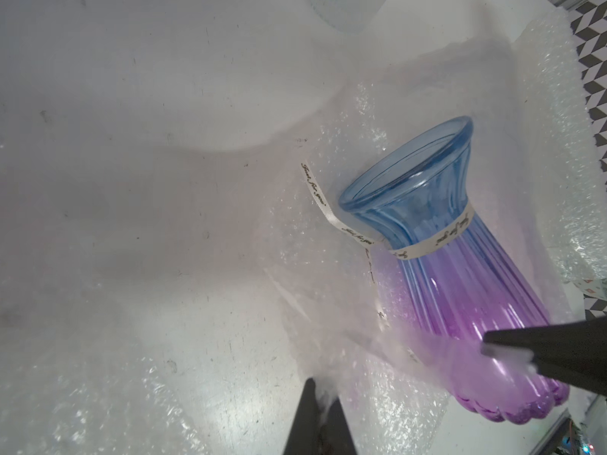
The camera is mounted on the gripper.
(1) Camera distance of the surface at (497, 434)?
Solution: 338 mm.
(2) How far back from the lens is the surface at (118, 253)?
Solution: 141 mm.
(3) Give me the range from the camera to the surface at (174, 356).
Solution: 152 mm.
(4) How far off is the surface at (206, 415) from whoever took this picture?
Solution: 159 mm.
(5) How far do you reckon the surface at (174, 356) is from the surface at (159, 345)?
Solution: 11 mm.
(6) How far does the camera sit from the surface at (159, 345)?
Solution: 148 mm.
